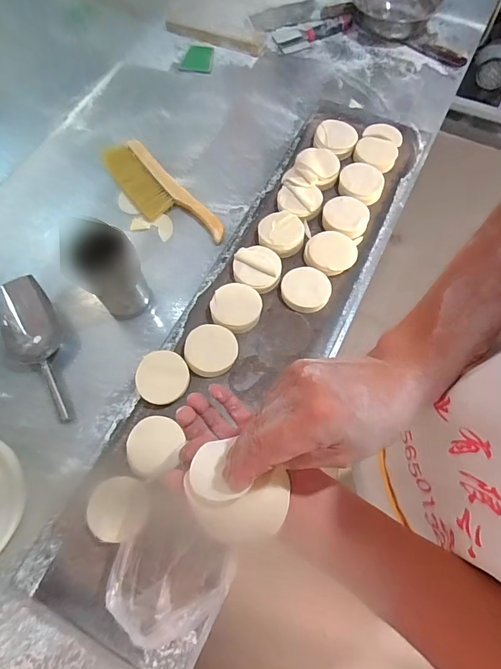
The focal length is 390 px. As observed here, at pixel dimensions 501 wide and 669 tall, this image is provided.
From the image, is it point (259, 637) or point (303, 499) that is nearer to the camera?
point (303, 499)

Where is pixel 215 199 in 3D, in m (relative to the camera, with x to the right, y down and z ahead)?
(-0.074, -0.288, 0.848)

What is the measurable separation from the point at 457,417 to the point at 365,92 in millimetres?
992

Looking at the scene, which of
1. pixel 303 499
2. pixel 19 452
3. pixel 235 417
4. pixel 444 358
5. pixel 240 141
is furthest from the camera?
pixel 240 141

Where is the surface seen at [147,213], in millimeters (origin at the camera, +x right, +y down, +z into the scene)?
(-215, -254, 831)

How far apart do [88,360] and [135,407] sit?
139mm

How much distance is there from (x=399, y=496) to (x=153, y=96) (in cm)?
101.3

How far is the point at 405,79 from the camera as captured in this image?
1028mm

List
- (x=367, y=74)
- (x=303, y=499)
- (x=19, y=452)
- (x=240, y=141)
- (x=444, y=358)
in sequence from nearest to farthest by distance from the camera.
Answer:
1. (x=444, y=358)
2. (x=303, y=499)
3. (x=19, y=452)
4. (x=240, y=141)
5. (x=367, y=74)

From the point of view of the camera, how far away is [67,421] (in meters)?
0.665

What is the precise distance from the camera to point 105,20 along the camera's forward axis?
3.406 feet

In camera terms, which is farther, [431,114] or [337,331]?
[431,114]

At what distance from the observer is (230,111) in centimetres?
94.4

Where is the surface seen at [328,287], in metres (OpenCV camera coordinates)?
(0.143, -0.086, 0.724)

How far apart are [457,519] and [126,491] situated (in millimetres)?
452

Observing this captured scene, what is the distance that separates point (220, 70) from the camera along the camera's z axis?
102.4 cm

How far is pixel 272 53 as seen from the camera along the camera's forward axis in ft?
3.457

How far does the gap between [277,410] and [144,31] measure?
1206 millimetres

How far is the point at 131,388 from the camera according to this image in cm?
68.0

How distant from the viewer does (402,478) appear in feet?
1.366

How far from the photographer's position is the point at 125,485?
0.592 metres

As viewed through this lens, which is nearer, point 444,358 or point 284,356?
point 444,358

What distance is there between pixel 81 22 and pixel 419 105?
89.4cm
